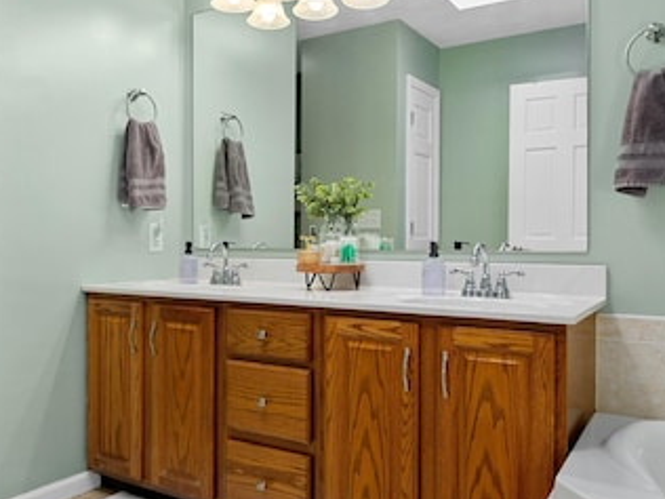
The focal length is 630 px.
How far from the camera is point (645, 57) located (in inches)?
81.9

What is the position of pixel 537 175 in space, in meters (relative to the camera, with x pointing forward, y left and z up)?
(2.26, -0.72, 0.26)

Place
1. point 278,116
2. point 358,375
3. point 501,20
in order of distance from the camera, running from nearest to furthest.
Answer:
point 358,375 < point 501,20 < point 278,116

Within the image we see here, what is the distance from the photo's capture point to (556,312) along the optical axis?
168cm

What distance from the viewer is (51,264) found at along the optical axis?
2.48 m

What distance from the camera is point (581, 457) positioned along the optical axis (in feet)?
5.30

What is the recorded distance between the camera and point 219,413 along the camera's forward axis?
2.24 metres

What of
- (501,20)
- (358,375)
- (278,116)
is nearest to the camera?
(358,375)

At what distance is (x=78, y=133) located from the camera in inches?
102

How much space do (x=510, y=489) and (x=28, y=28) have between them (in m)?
2.31

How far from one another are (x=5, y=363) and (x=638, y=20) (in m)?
2.51

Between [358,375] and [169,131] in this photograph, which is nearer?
[358,375]

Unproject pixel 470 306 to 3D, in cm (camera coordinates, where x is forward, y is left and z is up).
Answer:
(182, -39, -16)

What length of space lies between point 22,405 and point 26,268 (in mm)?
524

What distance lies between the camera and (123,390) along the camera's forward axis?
250cm

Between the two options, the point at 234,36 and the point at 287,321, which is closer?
the point at 287,321

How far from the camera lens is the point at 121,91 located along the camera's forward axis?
9.10 feet

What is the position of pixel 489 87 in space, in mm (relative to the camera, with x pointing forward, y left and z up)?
(2358, -573, 597)

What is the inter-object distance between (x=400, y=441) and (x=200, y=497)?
2.83 ft

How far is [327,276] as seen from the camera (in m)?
2.48

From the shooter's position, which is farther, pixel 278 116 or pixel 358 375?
pixel 278 116

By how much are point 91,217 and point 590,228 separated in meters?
1.95

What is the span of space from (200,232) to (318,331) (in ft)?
4.04
